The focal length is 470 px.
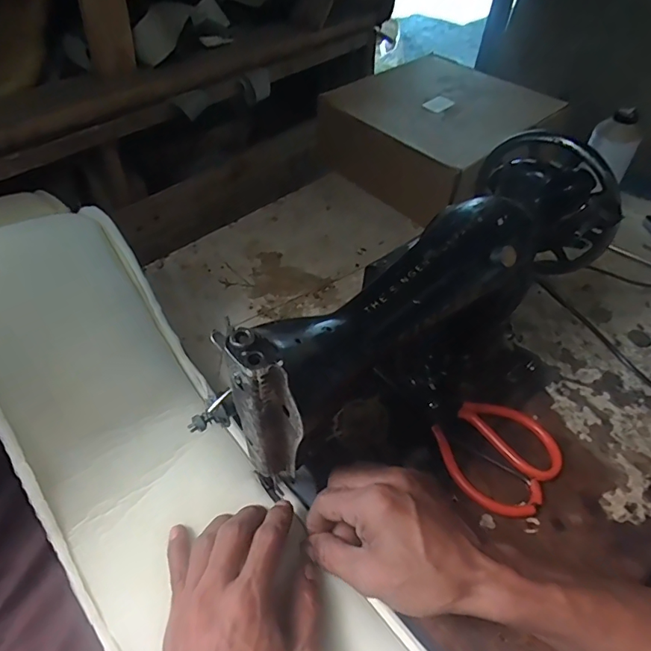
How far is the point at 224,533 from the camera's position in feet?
1.052

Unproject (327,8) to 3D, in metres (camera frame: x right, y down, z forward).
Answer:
(0.003, -0.505, 0.751)

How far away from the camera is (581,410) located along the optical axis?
463 mm

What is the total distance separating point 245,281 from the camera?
1.871ft

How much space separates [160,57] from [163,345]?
15.59 inches

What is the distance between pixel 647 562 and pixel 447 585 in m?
0.202

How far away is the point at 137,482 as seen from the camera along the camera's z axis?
38.5cm

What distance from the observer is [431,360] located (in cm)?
45.4

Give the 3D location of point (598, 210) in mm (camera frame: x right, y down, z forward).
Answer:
(216, -91, 373)

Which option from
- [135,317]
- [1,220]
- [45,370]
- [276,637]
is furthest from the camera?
[1,220]

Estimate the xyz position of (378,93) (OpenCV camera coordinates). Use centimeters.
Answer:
(7.7, -33.5, 68.2)

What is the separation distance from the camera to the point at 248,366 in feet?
0.848

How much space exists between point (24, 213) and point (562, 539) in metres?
0.588

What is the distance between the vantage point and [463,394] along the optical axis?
45.6 centimetres

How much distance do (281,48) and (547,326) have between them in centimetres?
54.7

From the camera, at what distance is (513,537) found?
38.1cm

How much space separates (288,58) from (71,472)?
642 mm

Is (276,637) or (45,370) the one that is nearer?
(276,637)

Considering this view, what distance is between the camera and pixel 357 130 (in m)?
0.639

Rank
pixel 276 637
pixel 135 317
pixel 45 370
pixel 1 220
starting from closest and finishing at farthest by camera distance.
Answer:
pixel 276 637 → pixel 45 370 → pixel 135 317 → pixel 1 220

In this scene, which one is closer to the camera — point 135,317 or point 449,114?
point 135,317

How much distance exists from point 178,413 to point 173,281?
0.682 ft
